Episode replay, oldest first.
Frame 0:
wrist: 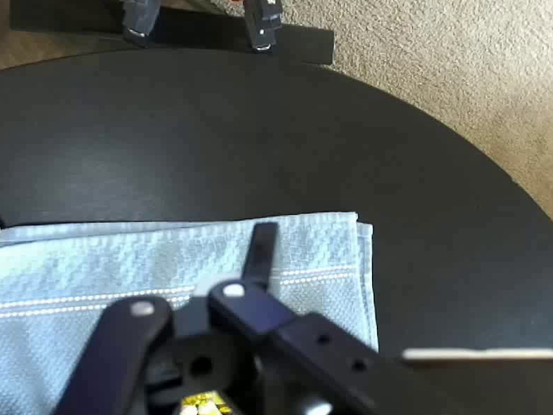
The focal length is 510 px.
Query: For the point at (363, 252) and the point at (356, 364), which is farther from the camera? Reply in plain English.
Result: The point at (363, 252) is the farther one.
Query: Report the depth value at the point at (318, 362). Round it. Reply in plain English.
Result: About 9 cm from the camera.
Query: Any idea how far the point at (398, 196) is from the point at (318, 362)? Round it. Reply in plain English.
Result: Around 45 cm, point to point.
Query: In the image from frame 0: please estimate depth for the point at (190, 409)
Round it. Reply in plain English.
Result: The camera is 48 cm from the point at (190, 409).
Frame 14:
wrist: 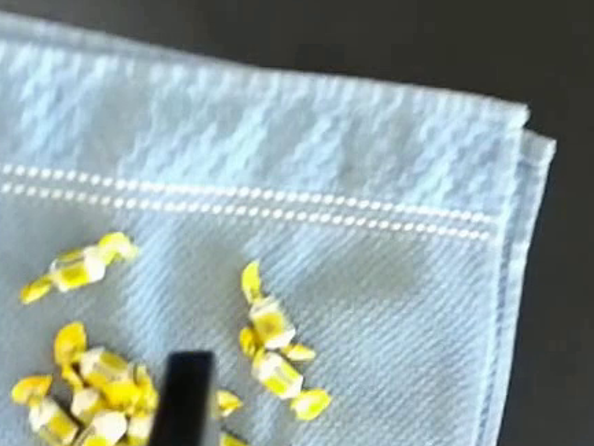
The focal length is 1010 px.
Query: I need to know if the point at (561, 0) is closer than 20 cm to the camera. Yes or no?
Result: No.
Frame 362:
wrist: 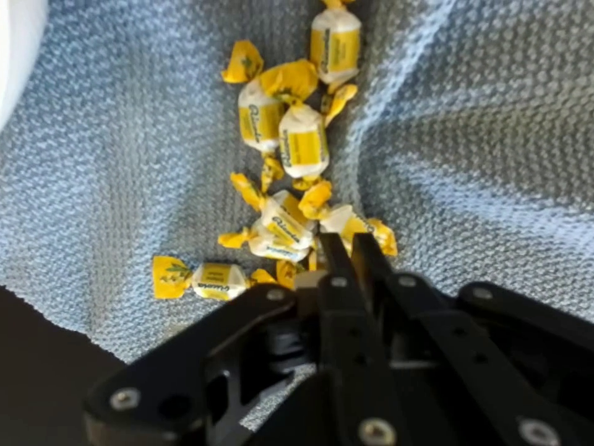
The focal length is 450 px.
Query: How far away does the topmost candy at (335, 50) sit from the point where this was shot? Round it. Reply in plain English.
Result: I'd estimate 16 cm.
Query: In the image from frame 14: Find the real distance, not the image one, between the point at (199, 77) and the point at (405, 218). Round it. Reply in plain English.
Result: Looks like 11 cm.
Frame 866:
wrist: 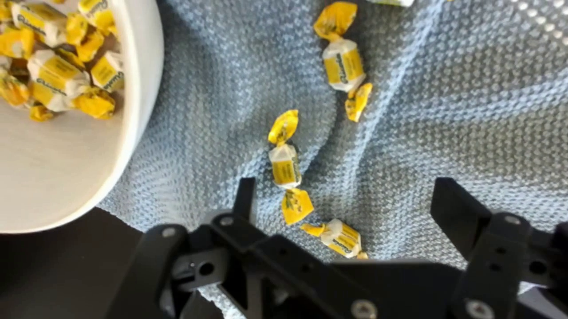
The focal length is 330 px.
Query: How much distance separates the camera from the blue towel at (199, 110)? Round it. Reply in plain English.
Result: It's 17 cm away.
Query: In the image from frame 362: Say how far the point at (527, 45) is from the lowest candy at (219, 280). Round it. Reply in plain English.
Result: About 15 cm, straight-line.
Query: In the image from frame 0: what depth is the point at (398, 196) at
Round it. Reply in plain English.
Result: It's about 52 cm away.
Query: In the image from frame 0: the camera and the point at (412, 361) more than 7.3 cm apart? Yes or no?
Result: Yes.
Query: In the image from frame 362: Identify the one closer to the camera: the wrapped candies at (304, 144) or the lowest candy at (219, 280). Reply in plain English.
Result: That would be the wrapped candies.
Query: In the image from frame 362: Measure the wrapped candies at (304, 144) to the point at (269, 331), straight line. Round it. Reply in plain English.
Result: approx 8 cm
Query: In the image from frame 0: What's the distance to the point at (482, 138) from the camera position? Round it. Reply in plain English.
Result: Close to 143 cm.
